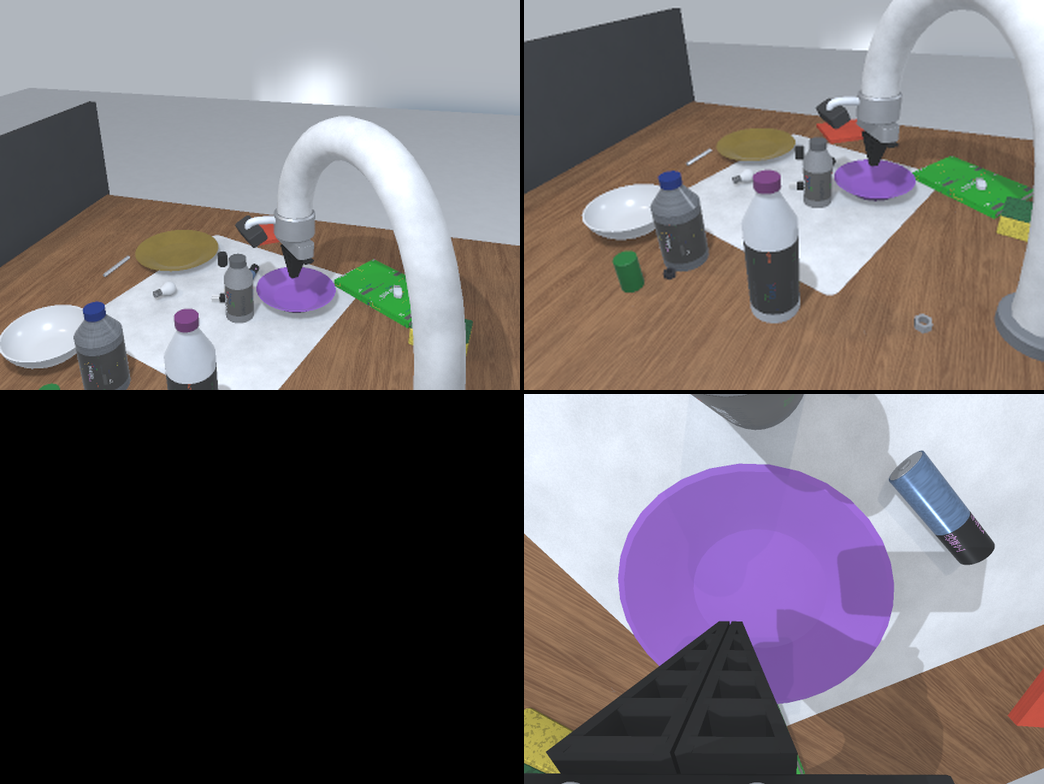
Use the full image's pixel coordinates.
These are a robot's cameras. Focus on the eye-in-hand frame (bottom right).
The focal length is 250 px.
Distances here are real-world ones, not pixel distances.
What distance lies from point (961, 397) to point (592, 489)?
188 mm

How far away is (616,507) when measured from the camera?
0.139m

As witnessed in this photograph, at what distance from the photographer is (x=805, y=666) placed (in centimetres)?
17.2

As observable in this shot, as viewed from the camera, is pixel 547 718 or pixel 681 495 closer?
pixel 681 495

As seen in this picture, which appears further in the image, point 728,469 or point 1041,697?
point 1041,697

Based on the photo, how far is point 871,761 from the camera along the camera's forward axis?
0.808 feet

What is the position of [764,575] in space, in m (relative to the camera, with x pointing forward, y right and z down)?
(0.152, -0.011, -0.009)

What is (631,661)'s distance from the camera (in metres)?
0.189

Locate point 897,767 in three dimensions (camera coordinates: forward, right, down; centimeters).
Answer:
(25.1, 11.2, 17.6)

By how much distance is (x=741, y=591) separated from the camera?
157 mm

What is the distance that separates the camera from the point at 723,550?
14.5 cm

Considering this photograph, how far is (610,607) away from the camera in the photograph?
0.167 metres

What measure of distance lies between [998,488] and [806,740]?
0.234m

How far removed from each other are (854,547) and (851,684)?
11.9cm

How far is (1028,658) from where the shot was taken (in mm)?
187

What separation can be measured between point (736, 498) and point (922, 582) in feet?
0.402

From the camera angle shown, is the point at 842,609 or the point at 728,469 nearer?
the point at 728,469
